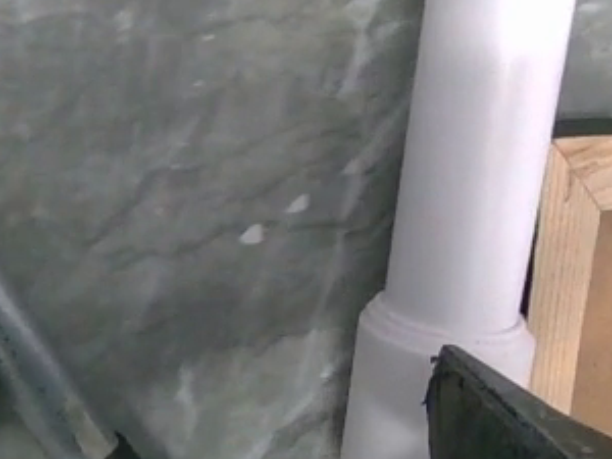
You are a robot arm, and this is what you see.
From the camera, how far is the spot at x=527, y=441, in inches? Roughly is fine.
4
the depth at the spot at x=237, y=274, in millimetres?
167
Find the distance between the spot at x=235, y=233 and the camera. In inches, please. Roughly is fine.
6
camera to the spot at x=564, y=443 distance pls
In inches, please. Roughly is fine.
4
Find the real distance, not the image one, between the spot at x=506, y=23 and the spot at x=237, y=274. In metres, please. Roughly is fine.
0.07
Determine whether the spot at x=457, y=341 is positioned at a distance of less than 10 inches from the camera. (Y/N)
Y.
